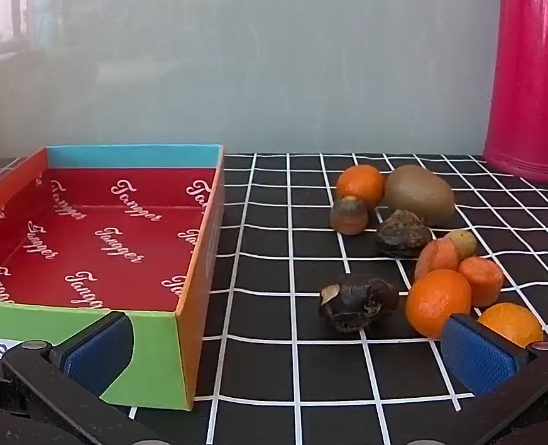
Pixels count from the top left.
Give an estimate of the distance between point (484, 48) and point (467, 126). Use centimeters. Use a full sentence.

A straight line from point (484, 48) to point (467, 126) would be 10.9 centimeters long.

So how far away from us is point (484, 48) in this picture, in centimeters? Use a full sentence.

The estimated depth of point (484, 48) from the camera is 54.3 centimeters.

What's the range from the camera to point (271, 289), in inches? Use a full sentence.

Point (271, 289) lies at roughly 11.9 inches from the camera.

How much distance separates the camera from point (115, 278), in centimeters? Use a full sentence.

The z-distance from the camera to point (115, 278) is 30.4 centimeters.

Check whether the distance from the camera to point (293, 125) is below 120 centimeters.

yes

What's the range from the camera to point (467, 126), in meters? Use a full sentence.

In this image, the depth of point (467, 126) is roughly 0.586 meters.

